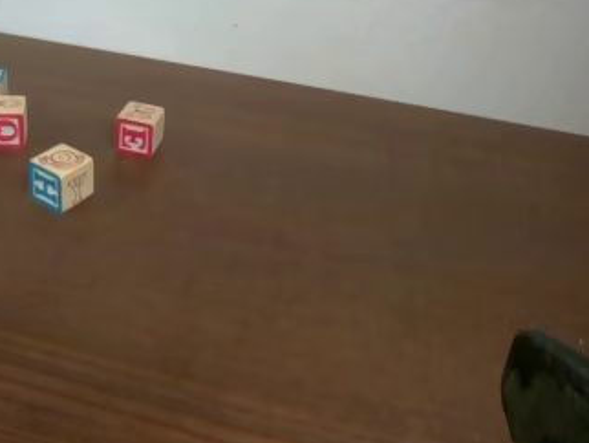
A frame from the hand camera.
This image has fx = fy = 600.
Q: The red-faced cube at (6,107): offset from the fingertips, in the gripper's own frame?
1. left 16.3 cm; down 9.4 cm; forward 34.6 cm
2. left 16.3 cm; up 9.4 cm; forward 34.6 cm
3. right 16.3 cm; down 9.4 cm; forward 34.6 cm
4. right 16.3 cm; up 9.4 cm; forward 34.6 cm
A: 1
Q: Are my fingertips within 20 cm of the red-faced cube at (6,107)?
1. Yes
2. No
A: 2
